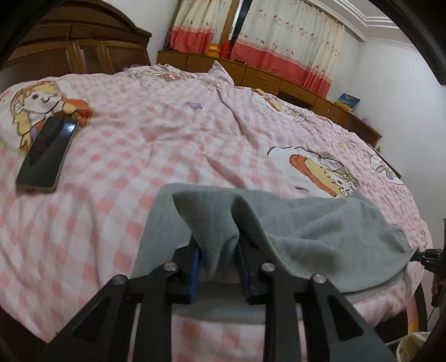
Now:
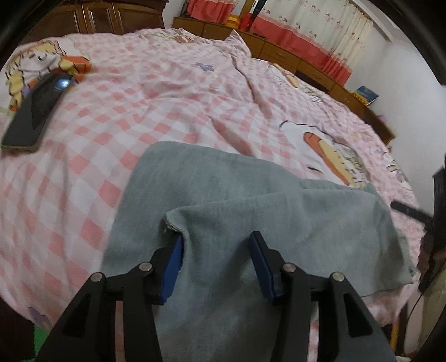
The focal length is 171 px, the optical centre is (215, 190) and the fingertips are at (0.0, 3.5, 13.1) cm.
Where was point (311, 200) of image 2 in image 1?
[299, 216]
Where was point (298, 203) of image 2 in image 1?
[287, 221]
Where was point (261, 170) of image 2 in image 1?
[253, 198]
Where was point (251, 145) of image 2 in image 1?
[242, 178]
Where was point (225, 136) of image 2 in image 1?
[220, 172]
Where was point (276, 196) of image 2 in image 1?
[267, 218]
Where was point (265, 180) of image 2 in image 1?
[257, 207]
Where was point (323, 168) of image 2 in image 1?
[310, 185]
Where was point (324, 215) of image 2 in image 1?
[311, 226]
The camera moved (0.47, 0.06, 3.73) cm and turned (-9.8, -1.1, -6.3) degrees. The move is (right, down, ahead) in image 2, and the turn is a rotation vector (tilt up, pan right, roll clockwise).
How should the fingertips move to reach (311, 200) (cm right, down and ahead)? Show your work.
Match in image 1: (299, 216)
Lens distortion: too large to triangulate
Depth ≈ 14.8 cm
Right of the camera ≈ 9.3 cm
Down from the camera ≈ 1.1 cm
From the fingertips = (right, down, depth) − fingertips = (9.3, 1.1, 14.8) − (0.0, 3.5, 13.1) = (9.3, -2.4, 1.7) cm
Between the fingers? no
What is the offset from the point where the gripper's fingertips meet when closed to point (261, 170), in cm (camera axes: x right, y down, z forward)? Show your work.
Match in image 1: (253, 198)
Lens distortion: small
Without the rotation = (253, 198) rotated by (9.8, 1.1, 6.3) degrees = (257, 173)
Parallax in x = 257 − 261 = -4 px, too small to triangulate
Depth ≈ 16.1 cm
Right of the camera = (x − centre x) × depth / focal length = (261 − 215) × 16.1 / 171 = 4.3 cm
Down from the camera = (y − centre y) × depth / focal length = (170 − 190) × 16.1 / 171 = -1.9 cm
From the fingertips = (right, down, depth) − fingertips = (4.3, -1.9, 16.1) − (0.0, 3.5, 13.1) = (4.3, -5.4, 3.0) cm
Between the fingers? no
